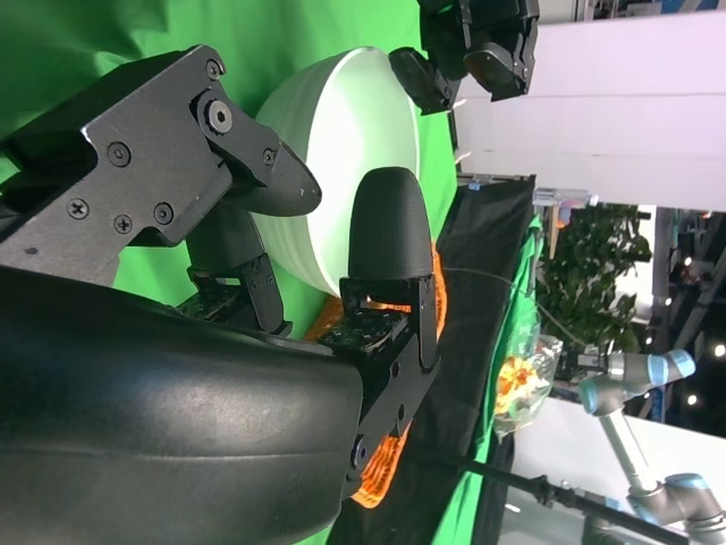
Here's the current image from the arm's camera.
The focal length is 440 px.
<question>For this image, determine the depth of pixel column 74, row 34.</question>
<answer>22.9 centimeters</answer>
<question>Which is closer to where the photo was taken from, pixel column 89, row 231 or pixel column 562, row 460?</question>
<answer>Pixel column 89, row 231</answer>
<question>Compare pixel column 585, row 467 with pixel column 678, row 259: which one is closer to the camera?</question>
<answer>Pixel column 585, row 467</answer>
<question>How far is pixel column 377, row 263 from me, looking through this camera?</question>
<answer>11.3 centimeters</answer>
